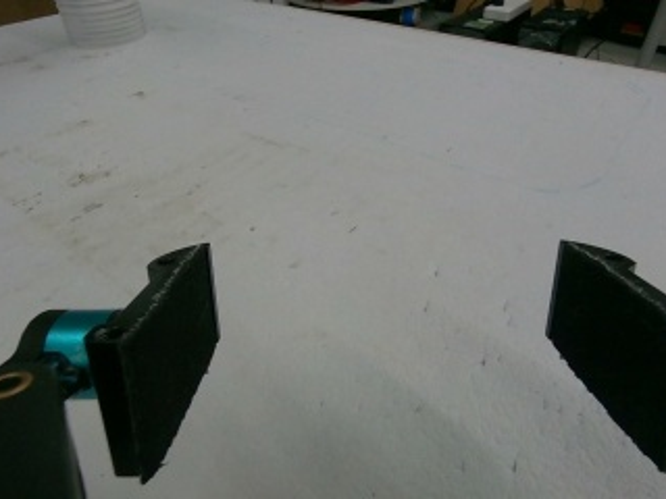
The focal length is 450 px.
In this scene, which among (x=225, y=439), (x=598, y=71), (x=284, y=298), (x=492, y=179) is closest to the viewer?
(x=225, y=439)

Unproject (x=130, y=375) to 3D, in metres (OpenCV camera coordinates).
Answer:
(-0.030, 0.018, 0.066)

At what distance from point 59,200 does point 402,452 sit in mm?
202

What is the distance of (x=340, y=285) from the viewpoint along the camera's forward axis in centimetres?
17.3

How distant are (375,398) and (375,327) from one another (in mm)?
27

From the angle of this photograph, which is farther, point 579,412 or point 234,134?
point 234,134

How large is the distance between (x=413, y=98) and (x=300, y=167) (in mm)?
113

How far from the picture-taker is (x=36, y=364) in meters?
0.062

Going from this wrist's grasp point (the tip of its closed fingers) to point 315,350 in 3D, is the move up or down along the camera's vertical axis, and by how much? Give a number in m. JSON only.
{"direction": "down", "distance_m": 0.027}

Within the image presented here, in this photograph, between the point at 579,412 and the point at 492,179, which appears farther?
the point at 492,179

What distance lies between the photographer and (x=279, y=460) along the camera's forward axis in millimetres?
123

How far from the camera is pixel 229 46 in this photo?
40.9cm

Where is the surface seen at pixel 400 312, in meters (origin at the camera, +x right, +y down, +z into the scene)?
(0.024, 0.023, 0.162)

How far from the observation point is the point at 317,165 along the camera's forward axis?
0.242 m

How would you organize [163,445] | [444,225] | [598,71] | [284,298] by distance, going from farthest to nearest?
[598,71]
[444,225]
[284,298]
[163,445]

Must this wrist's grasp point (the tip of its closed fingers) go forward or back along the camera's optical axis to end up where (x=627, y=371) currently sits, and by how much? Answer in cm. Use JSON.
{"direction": "back", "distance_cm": 3.4}

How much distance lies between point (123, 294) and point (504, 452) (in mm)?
142

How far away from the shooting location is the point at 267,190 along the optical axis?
8.89 inches

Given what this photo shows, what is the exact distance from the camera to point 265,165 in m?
0.243

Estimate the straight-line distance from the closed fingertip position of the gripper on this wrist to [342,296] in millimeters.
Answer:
58

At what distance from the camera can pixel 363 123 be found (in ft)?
0.915

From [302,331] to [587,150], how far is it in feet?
0.628

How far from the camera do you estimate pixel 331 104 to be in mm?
300

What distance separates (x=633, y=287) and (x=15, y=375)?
96 millimetres

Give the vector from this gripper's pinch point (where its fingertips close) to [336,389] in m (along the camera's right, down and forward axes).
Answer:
(-0.008, 0.037, 0.027)

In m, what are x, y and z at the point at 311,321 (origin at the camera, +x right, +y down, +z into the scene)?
(-0.008, 0.025, 0.160)

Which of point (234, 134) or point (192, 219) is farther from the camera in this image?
point (234, 134)
